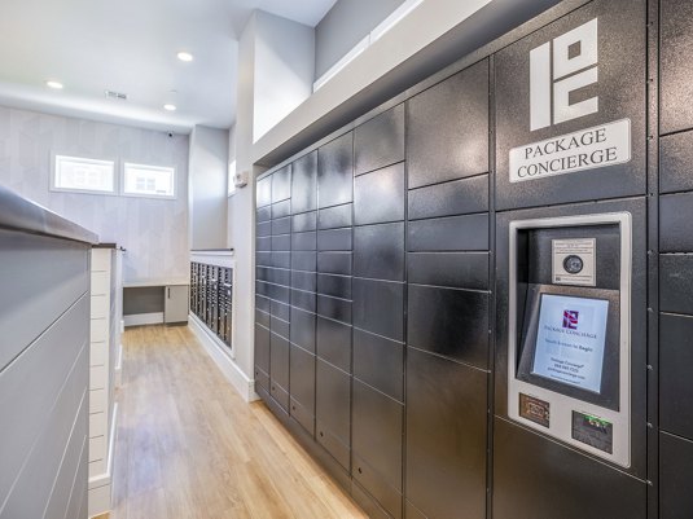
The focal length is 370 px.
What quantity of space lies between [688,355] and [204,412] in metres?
3.23

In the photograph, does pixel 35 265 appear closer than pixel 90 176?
Yes

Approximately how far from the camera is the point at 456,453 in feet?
4.56

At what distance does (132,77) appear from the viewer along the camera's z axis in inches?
188

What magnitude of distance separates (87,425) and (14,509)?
1234mm

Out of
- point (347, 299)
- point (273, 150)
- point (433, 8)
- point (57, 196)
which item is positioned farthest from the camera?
point (57, 196)

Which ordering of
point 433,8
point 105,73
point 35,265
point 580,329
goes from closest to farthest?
point 35,265 < point 580,329 < point 433,8 < point 105,73

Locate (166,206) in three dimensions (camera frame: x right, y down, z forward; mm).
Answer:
(-3354, -987, 6935)

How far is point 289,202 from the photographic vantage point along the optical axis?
9.21ft

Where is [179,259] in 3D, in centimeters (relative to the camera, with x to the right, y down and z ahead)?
(-316, 0, 703)

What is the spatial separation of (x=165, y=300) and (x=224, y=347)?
297cm

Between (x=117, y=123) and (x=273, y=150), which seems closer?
(x=273, y=150)

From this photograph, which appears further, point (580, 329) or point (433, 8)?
point (433, 8)

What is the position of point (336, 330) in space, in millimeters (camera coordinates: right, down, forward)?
(-62, 424, 2213)

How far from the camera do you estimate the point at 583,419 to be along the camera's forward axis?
1.03m

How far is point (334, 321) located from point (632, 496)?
153 centimetres

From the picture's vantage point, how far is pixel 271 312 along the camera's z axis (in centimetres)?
314

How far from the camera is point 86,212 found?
20.7 feet

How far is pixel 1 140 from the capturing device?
18.7 ft

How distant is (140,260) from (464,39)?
6.77m

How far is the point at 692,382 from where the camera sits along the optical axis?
844 mm

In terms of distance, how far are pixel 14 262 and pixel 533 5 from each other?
1.57 metres

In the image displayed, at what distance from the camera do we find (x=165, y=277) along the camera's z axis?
6.91m
